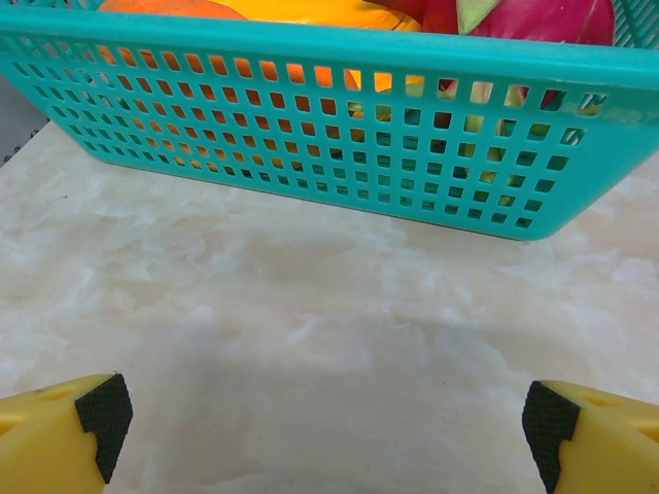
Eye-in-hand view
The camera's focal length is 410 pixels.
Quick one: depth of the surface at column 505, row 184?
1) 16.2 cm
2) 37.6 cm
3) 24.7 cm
1) 16.2 cm
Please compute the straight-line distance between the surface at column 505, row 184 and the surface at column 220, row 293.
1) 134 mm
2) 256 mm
1) 134 mm
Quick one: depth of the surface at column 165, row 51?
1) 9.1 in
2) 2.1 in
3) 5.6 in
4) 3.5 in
3) 5.6 in
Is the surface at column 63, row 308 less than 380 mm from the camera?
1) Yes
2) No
1) Yes
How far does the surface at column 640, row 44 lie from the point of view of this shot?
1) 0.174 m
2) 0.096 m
1) 0.174 m
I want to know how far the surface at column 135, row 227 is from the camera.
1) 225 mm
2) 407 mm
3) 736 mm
1) 225 mm
